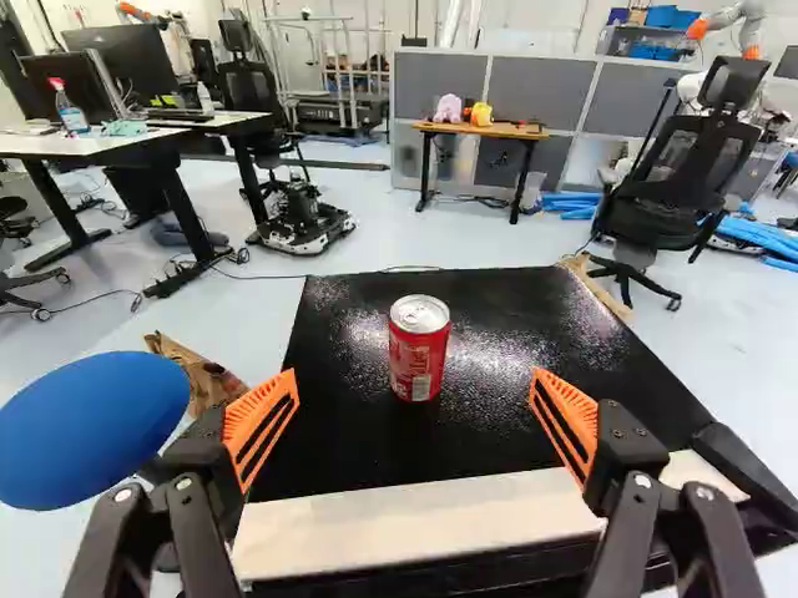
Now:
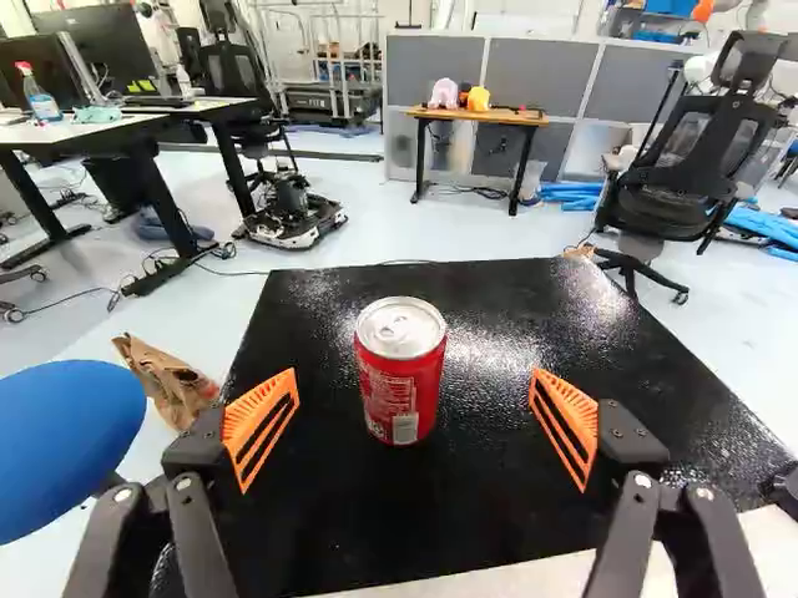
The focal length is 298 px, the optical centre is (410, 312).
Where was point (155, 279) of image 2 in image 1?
[175, 282]
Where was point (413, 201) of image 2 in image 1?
[418, 209]
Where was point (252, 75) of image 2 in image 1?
[266, 90]
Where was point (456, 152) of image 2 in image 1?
[460, 163]
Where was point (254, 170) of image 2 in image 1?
[267, 179]
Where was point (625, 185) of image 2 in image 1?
[619, 197]
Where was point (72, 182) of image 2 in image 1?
[92, 188]
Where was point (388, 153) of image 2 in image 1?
[394, 163]
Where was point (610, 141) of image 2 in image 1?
[607, 154]
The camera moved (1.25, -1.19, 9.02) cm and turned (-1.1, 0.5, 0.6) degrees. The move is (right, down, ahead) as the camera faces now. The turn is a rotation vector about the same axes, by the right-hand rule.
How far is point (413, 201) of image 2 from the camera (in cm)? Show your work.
In image 1: (418, 209)
Lens distortion: small
With the camera's turn undone = (418, 209) rotated by (1.1, -0.5, -0.6) degrees = (414, 203)
Parallax in y = 203 - 201 = 2 px, too small to triangulate
Depth ~ 264.6 cm
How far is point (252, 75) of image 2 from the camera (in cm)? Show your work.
In image 1: (266, 90)
Lens distortion: small
With the camera's turn undone = (266, 90) rotated by (1.1, -0.5, -0.6) degrees = (258, 82)
Parallax in y = 82 - 75 = 7 px, too small to triangulate
Depth ~ 198.6 cm
